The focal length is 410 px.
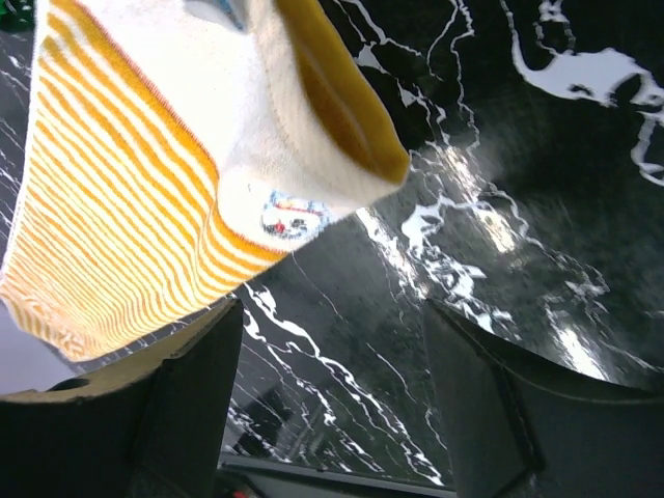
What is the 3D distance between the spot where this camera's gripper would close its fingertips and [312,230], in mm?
61

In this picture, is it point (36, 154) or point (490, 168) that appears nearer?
point (490, 168)

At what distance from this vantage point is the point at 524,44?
122 mm

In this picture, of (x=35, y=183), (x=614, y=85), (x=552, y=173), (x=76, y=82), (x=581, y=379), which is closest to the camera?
(x=581, y=379)

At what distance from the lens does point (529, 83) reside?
0.418 ft

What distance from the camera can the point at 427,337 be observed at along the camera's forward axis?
0.142m

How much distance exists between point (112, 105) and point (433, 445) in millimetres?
296

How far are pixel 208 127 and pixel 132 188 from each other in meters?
0.097

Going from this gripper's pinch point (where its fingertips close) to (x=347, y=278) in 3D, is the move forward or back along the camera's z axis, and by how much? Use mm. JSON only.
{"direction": "forward", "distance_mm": 76}

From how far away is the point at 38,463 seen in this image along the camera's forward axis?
52 mm

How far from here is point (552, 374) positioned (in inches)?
3.09

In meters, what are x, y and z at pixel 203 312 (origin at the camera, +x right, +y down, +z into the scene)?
(-0.110, 0.049, 0.338)

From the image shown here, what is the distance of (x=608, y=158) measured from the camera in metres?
0.129

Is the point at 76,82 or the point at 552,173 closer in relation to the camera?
the point at 552,173

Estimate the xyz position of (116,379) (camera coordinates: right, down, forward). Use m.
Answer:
(-0.041, 0.024, 0.076)

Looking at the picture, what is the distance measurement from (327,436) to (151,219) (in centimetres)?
24.0

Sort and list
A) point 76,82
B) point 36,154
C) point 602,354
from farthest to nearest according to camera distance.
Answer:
point 36,154 → point 76,82 → point 602,354

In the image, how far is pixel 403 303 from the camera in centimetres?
21.5

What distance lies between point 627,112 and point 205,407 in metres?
0.147

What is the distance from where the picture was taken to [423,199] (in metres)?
0.171

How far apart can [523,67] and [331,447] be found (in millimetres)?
350

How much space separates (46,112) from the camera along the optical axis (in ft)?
0.840

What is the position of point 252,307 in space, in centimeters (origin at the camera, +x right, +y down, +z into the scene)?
(-6.0, 3.9, 29.3)

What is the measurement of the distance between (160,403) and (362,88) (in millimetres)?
123

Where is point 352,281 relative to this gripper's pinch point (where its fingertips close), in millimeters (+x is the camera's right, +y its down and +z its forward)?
(11, -4, 75)

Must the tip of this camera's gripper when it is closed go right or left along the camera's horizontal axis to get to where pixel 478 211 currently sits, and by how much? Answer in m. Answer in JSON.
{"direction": "right", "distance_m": 0.059}

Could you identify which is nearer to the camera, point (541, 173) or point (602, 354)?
point (541, 173)
